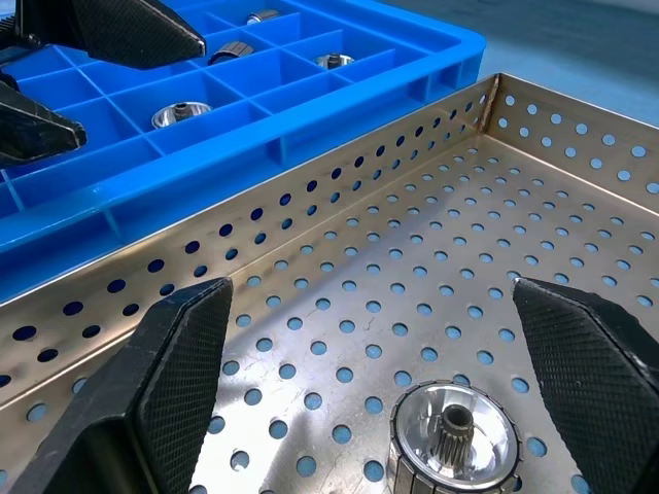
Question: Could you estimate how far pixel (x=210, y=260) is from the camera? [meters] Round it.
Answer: About 0.17 m

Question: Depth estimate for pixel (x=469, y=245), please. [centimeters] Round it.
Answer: About 20 cm

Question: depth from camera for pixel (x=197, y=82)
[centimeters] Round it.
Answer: About 24 cm

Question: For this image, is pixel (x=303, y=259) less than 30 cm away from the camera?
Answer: Yes

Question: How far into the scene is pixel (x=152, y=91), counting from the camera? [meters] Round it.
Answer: About 0.23 m

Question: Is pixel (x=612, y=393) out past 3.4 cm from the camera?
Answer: Yes

